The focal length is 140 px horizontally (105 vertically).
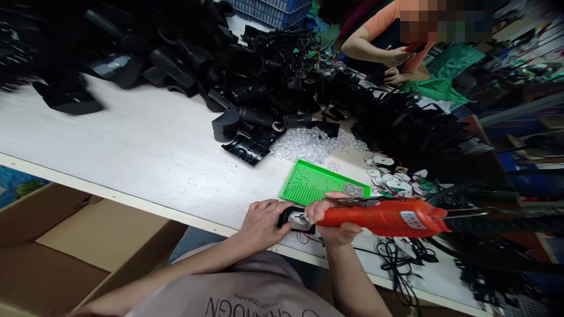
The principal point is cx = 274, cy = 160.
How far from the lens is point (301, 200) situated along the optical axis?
1.213ft

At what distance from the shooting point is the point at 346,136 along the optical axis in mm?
550

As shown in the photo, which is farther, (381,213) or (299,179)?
(299,179)

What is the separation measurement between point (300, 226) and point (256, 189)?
15.2 centimetres

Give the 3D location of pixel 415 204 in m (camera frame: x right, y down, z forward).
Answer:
(0.127, 0.052, 0.126)

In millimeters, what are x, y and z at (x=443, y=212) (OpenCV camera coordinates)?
(145, 59, 119)

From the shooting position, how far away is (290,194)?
0.37 metres

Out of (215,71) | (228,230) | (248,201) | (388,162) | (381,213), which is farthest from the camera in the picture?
(388,162)

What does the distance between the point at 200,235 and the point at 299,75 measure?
859 mm

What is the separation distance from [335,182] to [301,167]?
12.0 cm

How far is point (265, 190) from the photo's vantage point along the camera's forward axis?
0.37 metres

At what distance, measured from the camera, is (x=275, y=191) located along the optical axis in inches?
14.68

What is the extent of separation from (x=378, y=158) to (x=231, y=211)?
514 millimetres

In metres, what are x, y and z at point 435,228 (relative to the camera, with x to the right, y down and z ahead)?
(0.134, 0.074, 0.115)

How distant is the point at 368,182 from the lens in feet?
1.53

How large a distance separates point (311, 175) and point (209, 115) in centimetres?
39.5

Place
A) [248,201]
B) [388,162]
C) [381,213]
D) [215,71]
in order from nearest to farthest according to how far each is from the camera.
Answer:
[381,213], [248,201], [215,71], [388,162]

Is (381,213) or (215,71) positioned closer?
(381,213)

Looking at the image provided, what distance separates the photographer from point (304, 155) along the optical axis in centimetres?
42.8

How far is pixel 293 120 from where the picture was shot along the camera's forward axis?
17.20 inches

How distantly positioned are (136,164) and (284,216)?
1.236 feet

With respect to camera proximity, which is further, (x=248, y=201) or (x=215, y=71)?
(x=215, y=71)

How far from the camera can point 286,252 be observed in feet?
1.01
